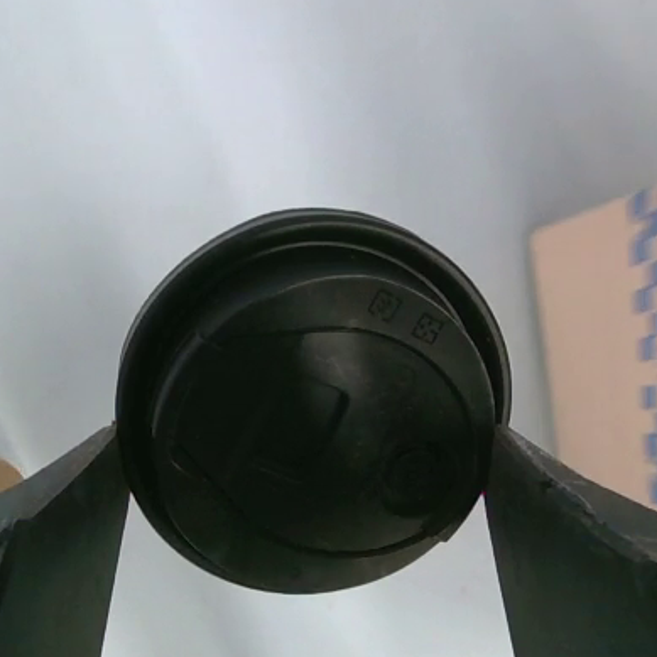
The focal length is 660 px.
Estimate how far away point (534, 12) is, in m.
0.432
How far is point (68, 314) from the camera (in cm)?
40.7
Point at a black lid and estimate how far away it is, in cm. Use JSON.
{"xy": [313, 397], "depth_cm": 12.8}
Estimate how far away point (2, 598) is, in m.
0.085
